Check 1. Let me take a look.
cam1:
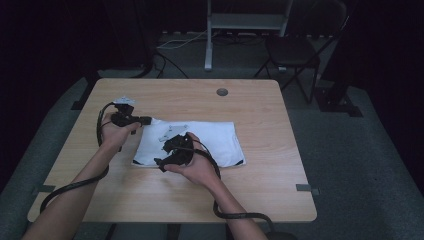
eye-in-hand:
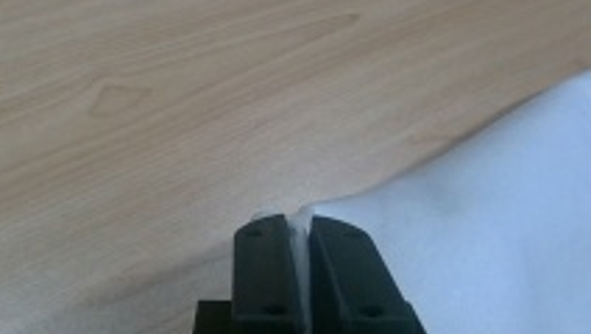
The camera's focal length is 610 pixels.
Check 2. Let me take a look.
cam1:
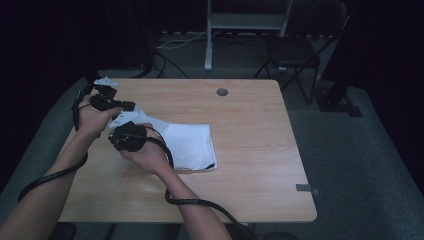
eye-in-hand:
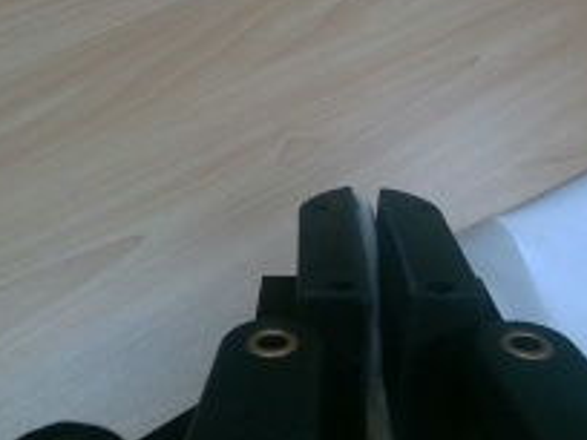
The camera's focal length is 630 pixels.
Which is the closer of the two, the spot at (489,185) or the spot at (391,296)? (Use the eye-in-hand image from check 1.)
Weighing the spot at (489,185) against the spot at (391,296) for camera distance, the nearer is the spot at (391,296).
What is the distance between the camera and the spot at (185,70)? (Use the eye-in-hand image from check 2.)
Relative to the camera, the spot at (185,70) sits at a depth of 11.1 inches.
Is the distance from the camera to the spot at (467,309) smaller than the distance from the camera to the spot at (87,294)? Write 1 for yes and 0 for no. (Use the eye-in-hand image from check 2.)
1
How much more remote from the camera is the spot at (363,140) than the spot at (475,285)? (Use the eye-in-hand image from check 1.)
Relative to the spot at (475,285), the spot at (363,140) is further back by 1.2 inches.
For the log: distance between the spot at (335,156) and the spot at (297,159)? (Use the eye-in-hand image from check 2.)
The spot at (297,159) lies at a distance from the spot at (335,156) of about 0.6 inches.
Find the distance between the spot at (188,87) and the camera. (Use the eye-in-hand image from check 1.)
The camera sees the spot at (188,87) at a depth of 7.8 inches.
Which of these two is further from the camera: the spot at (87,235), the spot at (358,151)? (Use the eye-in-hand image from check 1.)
Between the spot at (87,235) and the spot at (358,151), the object deeper in the scene is the spot at (358,151).
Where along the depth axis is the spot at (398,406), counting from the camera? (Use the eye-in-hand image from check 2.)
From where the picture was taken, the spot at (398,406) is about 3.1 inches away.
